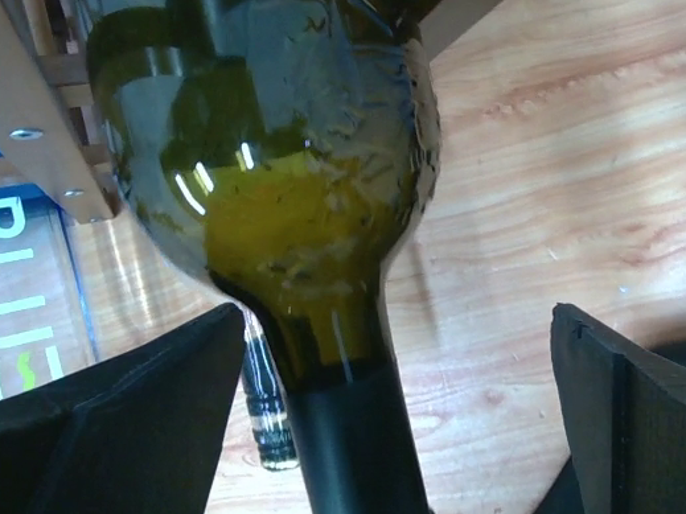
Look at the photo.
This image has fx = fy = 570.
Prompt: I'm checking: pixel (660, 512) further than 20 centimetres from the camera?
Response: No.

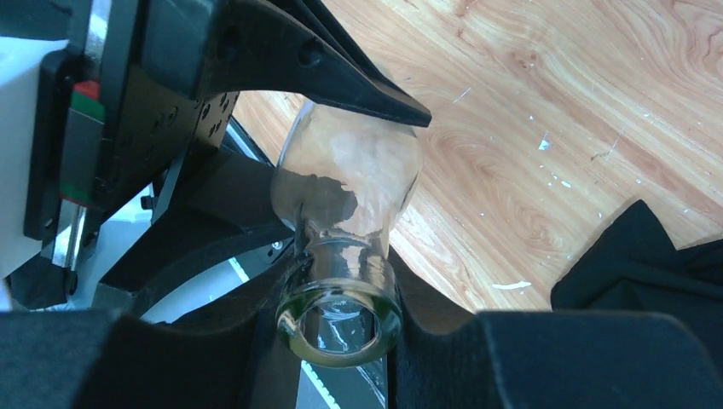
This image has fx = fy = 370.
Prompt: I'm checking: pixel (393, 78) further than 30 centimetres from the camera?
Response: Yes.

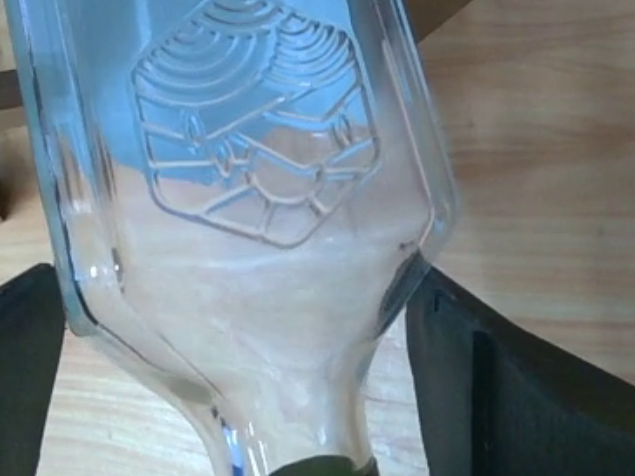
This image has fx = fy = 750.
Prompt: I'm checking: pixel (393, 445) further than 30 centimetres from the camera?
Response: No.

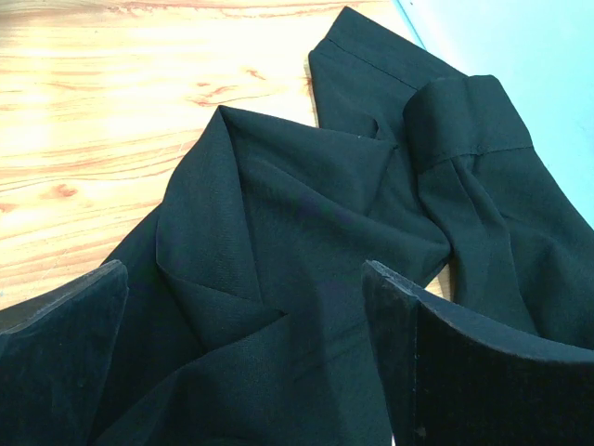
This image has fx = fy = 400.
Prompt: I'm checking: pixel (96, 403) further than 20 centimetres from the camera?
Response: No.

